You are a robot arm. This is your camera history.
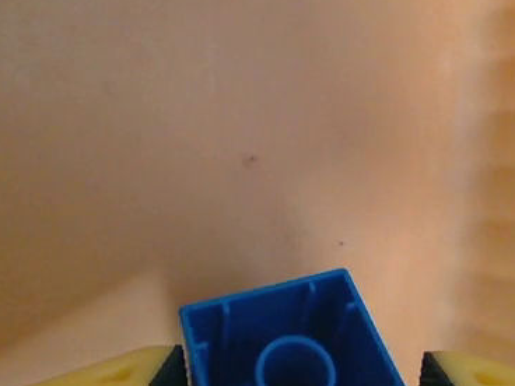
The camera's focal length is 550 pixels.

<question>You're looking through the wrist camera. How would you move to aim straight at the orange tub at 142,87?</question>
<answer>3cm left, 4cm up.</answer>
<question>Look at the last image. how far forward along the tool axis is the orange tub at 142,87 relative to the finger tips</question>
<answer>4cm.</answer>
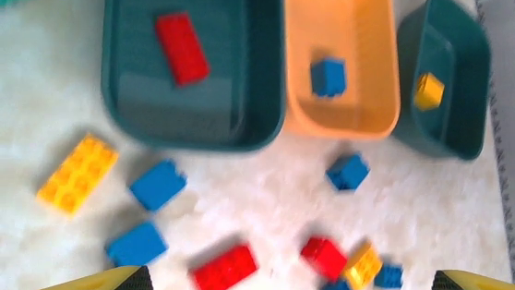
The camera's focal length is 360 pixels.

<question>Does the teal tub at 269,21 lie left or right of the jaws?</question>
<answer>Left.</answer>
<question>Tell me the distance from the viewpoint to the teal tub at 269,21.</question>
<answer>39cm.</answer>
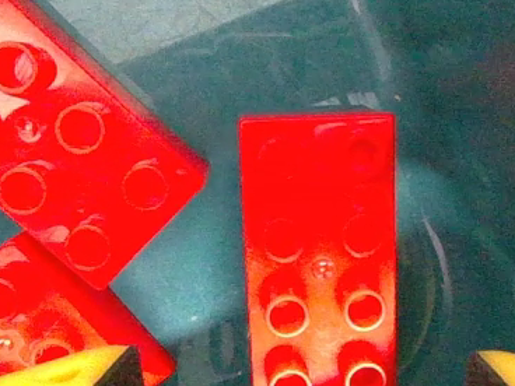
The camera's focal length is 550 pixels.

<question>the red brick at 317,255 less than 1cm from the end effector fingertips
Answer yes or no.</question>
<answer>No.</answer>
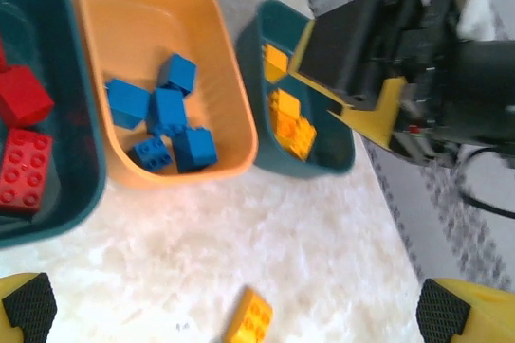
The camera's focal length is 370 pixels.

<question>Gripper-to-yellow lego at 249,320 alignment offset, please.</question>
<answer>1cm right, 24cm down.</answer>
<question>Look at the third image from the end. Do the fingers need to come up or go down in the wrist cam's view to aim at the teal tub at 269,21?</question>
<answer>Up.</answer>
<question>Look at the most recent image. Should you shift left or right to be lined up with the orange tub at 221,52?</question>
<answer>Left.</answer>
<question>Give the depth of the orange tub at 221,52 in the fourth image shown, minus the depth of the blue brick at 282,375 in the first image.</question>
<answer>32cm.</answer>
